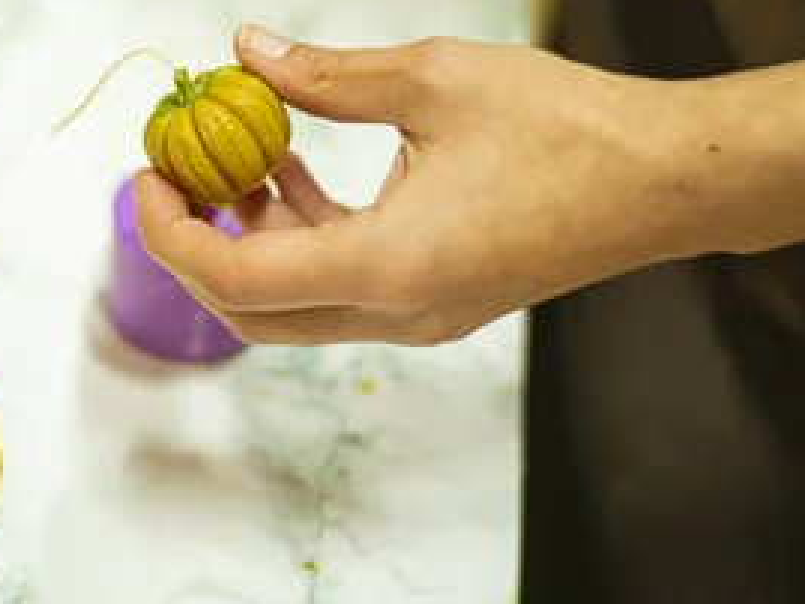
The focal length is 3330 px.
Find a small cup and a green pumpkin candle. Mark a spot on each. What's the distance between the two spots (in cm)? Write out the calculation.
Small cup: at (160, 294), depth ≈ 98.3 cm
Green pumpkin candle: at (210, 130), depth ≈ 91.6 cm
Offset across the image ≈ 5.1 cm
Depth offset = 98.3 − 91.6 = 6.7 cm
Straight-line distance = √(offset across the image² + depth offset²) = √(5.1² + 6.7²) = 8.4 cm
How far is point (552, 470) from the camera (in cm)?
112.4
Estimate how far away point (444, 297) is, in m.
0.882
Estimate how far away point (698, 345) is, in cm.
106.9
